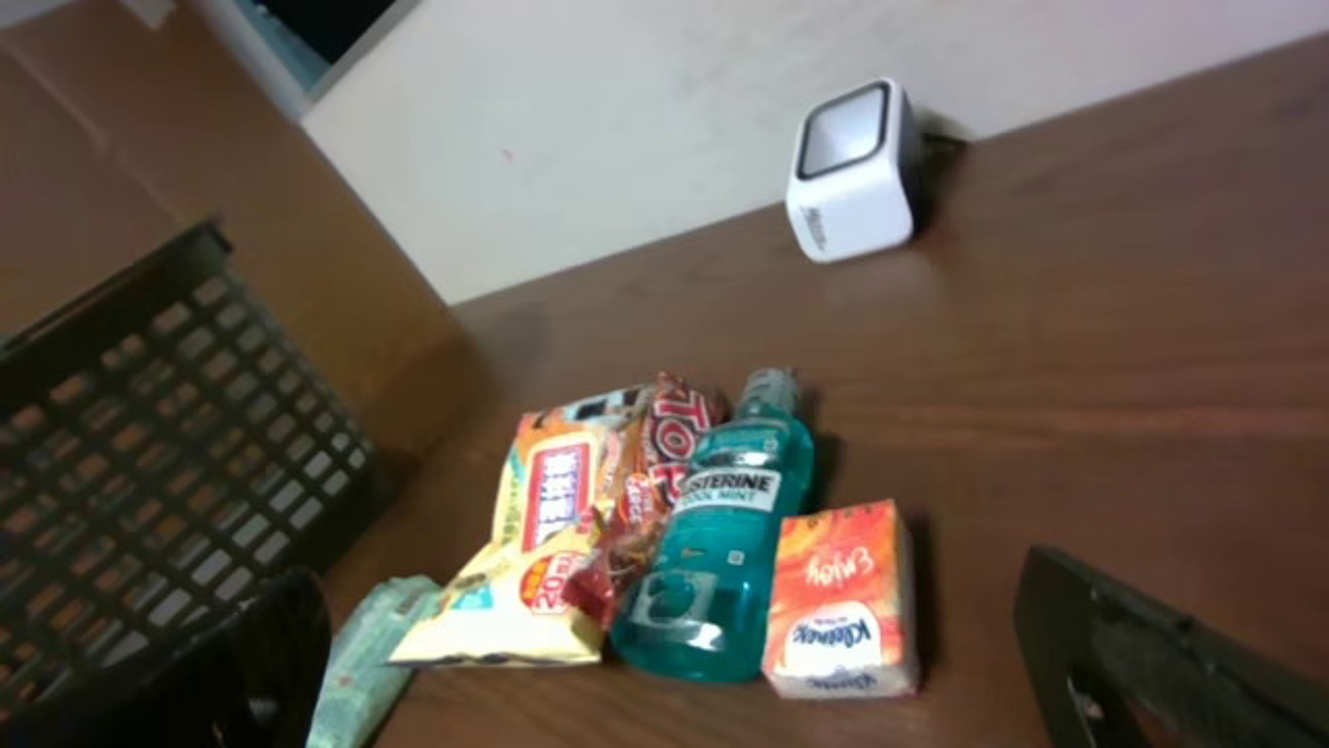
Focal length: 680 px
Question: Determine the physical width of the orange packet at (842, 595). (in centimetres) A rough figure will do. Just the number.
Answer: 5

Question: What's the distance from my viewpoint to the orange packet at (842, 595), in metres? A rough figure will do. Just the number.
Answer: 0.25

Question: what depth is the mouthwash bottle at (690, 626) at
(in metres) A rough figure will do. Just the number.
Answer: 0.27

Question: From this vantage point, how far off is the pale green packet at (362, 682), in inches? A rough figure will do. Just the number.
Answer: 15

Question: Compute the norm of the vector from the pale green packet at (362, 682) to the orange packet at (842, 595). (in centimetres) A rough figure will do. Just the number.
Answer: 29

